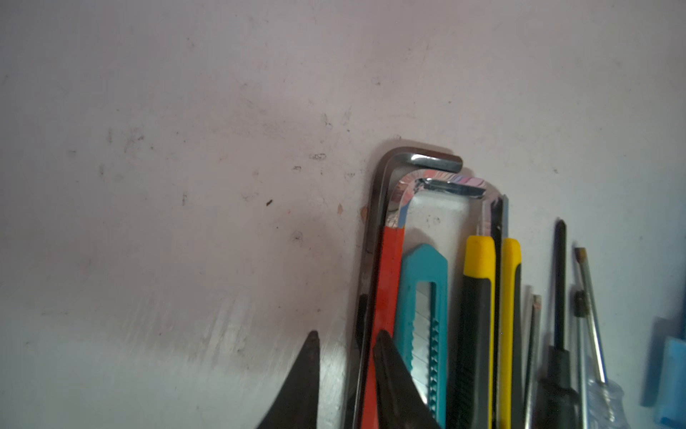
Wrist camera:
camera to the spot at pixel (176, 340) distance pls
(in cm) Close to 10.9 centimetres.
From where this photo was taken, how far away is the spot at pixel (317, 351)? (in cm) 8.7 centimetres or so.
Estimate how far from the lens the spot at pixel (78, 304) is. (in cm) The spot at pixel (78, 304) sits about 10.4 centimetres away.
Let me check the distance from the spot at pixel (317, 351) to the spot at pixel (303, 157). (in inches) Looks like 3.2 inches.
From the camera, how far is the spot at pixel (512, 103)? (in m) Around 0.136 metres.
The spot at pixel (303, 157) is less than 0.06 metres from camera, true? Nope
